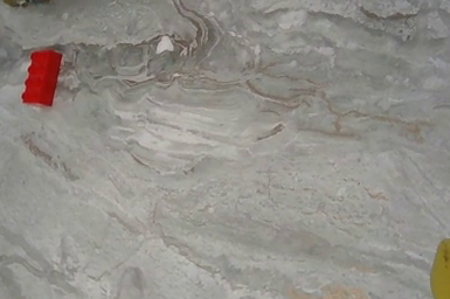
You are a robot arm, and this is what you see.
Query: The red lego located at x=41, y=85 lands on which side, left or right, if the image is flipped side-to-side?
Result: right
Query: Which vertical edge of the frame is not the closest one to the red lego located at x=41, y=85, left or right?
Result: right
